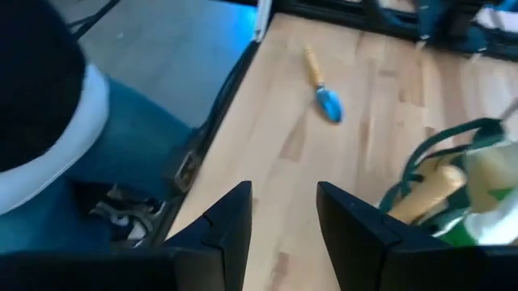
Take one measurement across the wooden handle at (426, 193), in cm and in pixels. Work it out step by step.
Actual size ≈ 2.0 cm
Endpoints: (419, 184), (435, 205)
Size in the image = √((435 - 419)² + (205 - 184)²) = 26 px
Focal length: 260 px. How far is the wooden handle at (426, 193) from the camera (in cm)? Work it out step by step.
Distance = focal length × actual size / size in the image = 260 × 2.0 / 26 = 20.0 cm
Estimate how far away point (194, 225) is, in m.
0.07
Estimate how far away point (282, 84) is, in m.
0.47
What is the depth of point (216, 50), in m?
1.68
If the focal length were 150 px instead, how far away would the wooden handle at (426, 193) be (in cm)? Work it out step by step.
Distance = focal length × actual size / size in the image = 150 × 2.0 / 26 = 11.5 cm
